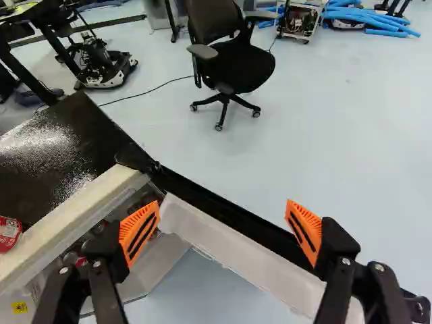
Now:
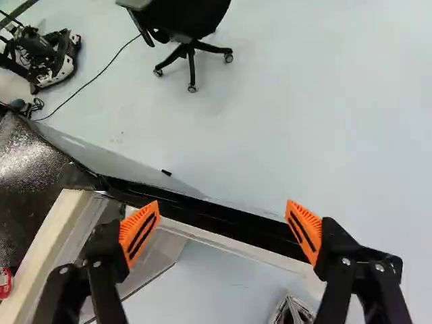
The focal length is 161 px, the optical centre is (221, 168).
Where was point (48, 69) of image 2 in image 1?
[100, 76]
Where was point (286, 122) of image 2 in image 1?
[296, 179]
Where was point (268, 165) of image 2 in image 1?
[272, 214]
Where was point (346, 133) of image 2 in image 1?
[350, 205]
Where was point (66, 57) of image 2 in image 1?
[120, 72]
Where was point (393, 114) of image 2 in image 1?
[394, 199]
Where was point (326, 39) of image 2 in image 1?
[339, 123]
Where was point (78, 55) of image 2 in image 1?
[130, 74]
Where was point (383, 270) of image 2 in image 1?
on the gripper
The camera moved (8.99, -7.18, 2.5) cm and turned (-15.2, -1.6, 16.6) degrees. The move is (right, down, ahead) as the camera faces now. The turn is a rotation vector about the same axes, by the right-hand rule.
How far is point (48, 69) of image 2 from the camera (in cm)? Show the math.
Same point in image 1: (100, 76)
Lens distortion: too large to triangulate
Estimated depth ≈ 154.5 cm
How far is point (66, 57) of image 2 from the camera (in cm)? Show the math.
Same point in image 1: (120, 72)
Lens distortion: too large to triangulate
Estimated depth ≈ 156.3 cm
